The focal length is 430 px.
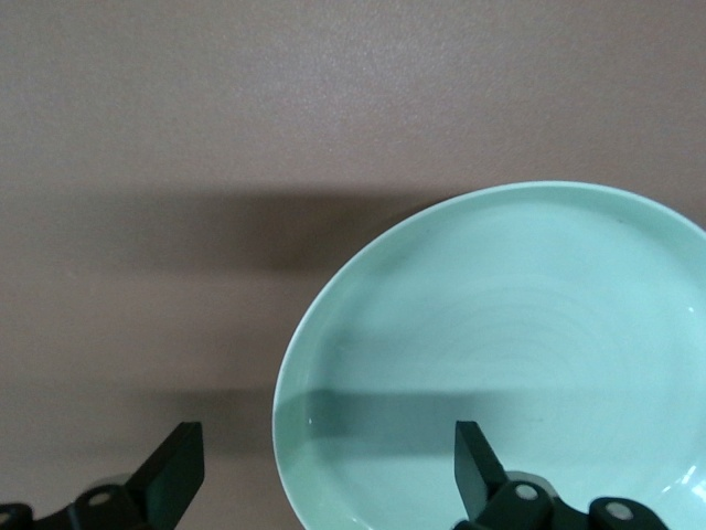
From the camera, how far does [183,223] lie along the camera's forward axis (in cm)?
15.3

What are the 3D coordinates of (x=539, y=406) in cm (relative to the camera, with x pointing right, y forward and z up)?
(7.4, 17.3, -5.6)

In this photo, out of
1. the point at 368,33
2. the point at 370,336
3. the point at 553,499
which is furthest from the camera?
the point at 370,336

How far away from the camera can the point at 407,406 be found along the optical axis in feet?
0.562

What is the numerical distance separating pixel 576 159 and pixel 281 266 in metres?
0.112

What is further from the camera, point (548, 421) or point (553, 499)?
point (548, 421)

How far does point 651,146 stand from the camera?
0.486 feet

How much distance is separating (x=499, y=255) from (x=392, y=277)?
0.130 ft

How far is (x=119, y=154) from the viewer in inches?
5.76

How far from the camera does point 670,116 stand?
0.478 feet

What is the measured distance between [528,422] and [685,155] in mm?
115

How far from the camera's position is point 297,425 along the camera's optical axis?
0.164 metres

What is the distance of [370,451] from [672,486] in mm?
127

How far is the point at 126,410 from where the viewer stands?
173mm

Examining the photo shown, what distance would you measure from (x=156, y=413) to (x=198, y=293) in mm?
56

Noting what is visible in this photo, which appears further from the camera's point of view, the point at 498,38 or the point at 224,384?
the point at 224,384

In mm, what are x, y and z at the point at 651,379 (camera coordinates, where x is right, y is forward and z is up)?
(118, 169, -44)

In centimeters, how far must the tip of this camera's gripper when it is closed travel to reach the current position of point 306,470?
2.0

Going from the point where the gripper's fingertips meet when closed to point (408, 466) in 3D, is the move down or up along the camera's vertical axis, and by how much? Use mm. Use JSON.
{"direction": "down", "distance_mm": 20}

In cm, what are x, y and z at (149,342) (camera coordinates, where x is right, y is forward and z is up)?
(-8.0, 16.5, -2.8)

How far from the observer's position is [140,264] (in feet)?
0.514

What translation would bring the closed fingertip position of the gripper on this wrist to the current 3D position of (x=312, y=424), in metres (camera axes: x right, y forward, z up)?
(-0.007, 0.004, 0.001)

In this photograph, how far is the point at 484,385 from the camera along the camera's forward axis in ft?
0.556

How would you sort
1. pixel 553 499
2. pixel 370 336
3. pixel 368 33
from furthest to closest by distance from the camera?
pixel 370 336
pixel 368 33
pixel 553 499

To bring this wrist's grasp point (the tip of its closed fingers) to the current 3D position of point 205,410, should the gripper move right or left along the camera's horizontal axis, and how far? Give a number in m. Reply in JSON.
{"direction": "left", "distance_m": 0.051}

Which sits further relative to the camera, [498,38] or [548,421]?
[548,421]

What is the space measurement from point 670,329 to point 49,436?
0.826 ft
